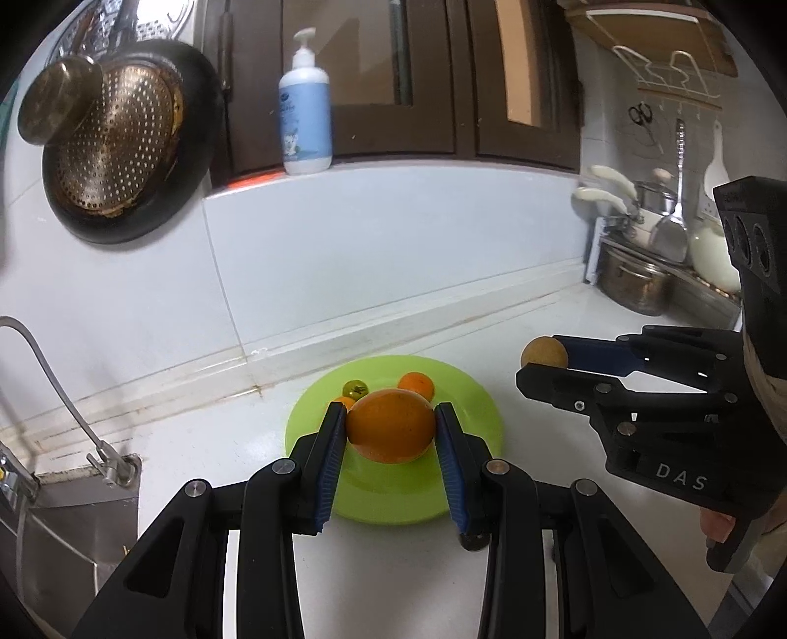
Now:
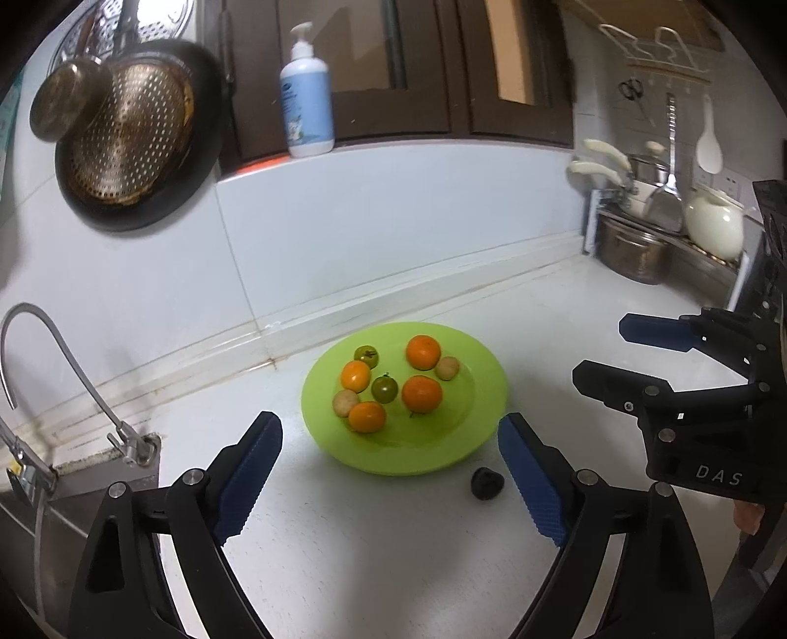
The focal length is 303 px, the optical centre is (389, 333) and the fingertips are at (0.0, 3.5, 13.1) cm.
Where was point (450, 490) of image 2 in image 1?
[438, 542]
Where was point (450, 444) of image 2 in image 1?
[438, 490]
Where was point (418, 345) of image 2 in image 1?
[410, 382]
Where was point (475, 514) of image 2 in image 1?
[462, 564]
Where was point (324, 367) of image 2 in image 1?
[310, 400]
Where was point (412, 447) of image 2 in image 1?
[399, 493]
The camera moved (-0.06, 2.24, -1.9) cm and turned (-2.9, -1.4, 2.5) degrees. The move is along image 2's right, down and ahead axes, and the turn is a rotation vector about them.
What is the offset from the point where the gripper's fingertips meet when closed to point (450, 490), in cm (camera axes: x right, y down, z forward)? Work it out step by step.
Same point in image 1: (438, 542)
Lens distortion: too large to triangulate
Depth ≈ 23.0 cm
Right of the camera ≈ 5.2 cm
Down from the camera ≈ 13.4 cm
Offset = (right, down, depth) - fingertips = (5.2, 13.4, 23.0) - (0.0, 3.5, 13.1) = (5.2, 9.9, 9.9) cm
Between the fingers? no
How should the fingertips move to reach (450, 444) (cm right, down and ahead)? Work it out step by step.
Same point in image 1: (438, 490)
Lens distortion: too large to triangulate
Depth ≈ 25.4 cm
Right of the camera ≈ 5.4 cm
Down from the camera ≈ 10.0 cm
Offset = (right, down, depth) - fingertips = (5.4, 10.0, 25.4) - (0.0, 3.5, 13.1) = (5.4, 6.5, 12.3) cm
Between the fingers? no
